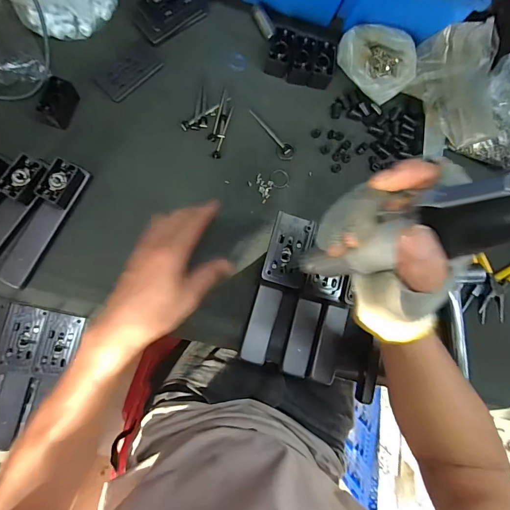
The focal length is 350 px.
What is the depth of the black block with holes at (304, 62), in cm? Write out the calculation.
Edges: (268, 49), (335, 69)
Physical size ~ 9.6 cm
Apparent size = sqrt((335 - 268)**2 + (69 - 49)**2) = 70 px
Depth = focal length * physical size / apparent size = 350 * 9.6 / 70 = 48.0 cm
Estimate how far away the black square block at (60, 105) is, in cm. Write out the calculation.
Edges: (67, 80), (48, 125)
Physical size ~ 6.2 cm
Apparent size = sqrt((67 - 48)**2 + (125 - 80)**2) = 49 px
Depth = focal length * physical size / apparent size = 350 * 6.2 / 49 = 44.3 cm
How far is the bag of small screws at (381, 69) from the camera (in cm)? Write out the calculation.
Edges: (378, 24), (378, 105)
Physical size ~ 11.2 cm
Apparent size = 105 - 24 = 81 px
Depth = focal length * physical size / apparent size = 350 * 11.2 / 81 = 48.4 cm
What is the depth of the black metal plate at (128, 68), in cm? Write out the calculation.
Edges: (102, 91), (153, 49)
Physical size ~ 8.9 cm
Apparent size = sqrt((153 - 102)**2 + (91 - 49)**2) = 66 px
Depth = focal length * physical size / apparent size = 350 * 8.9 / 66 = 47.2 cm
